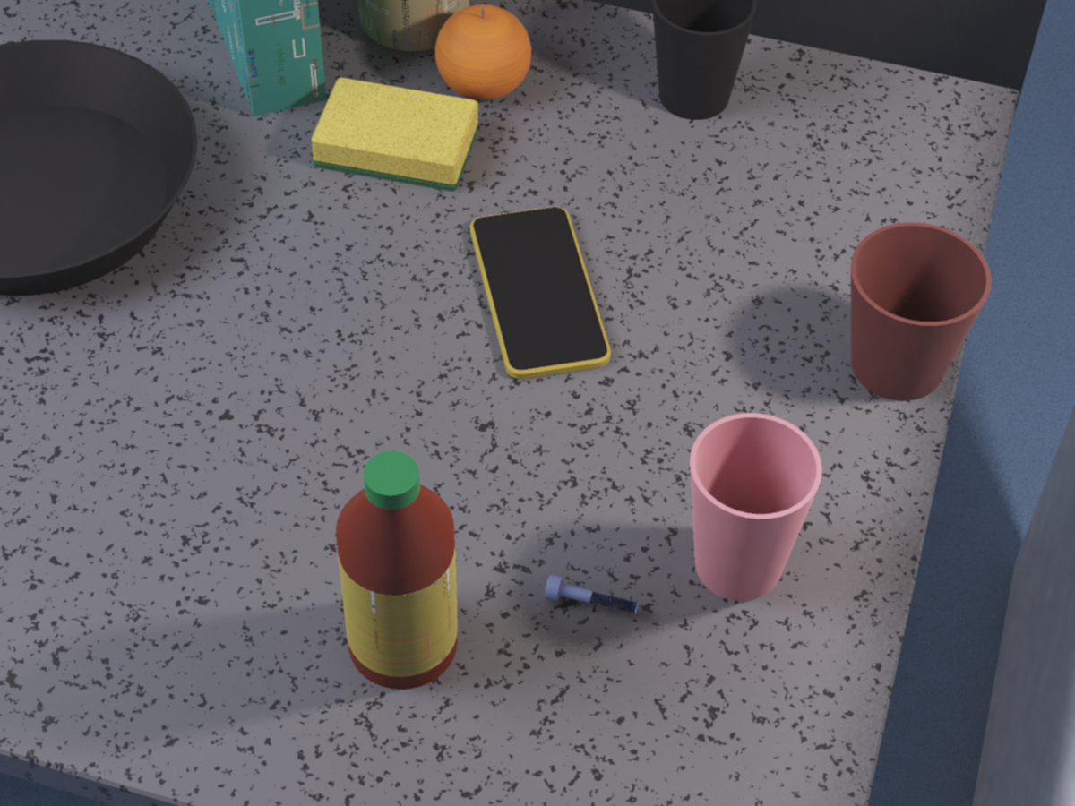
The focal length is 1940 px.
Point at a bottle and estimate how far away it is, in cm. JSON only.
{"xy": [398, 576], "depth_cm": 106.4}
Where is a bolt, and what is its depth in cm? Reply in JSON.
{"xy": [586, 595], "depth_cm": 118.8}
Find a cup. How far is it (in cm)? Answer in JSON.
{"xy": [697, 56], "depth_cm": 141.0}
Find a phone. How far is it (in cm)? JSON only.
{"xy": [539, 293], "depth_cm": 134.6}
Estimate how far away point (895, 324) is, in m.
1.229
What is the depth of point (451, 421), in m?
1.285
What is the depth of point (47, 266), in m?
1.359
